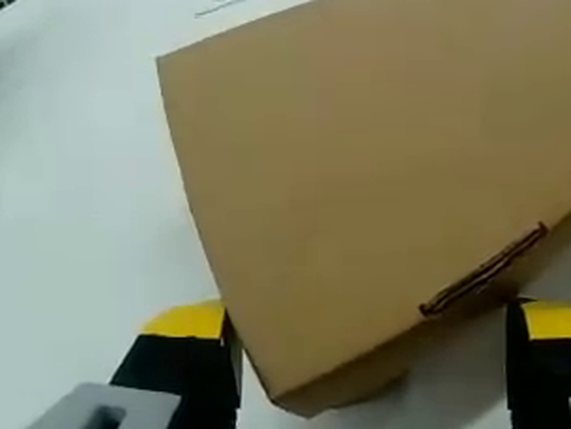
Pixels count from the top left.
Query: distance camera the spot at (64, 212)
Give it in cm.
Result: 25.8 centimeters
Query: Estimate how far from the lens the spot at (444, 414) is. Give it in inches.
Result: 5.7 inches
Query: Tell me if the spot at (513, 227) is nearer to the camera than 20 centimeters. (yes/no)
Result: yes
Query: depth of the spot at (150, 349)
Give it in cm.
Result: 9.1 centimeters
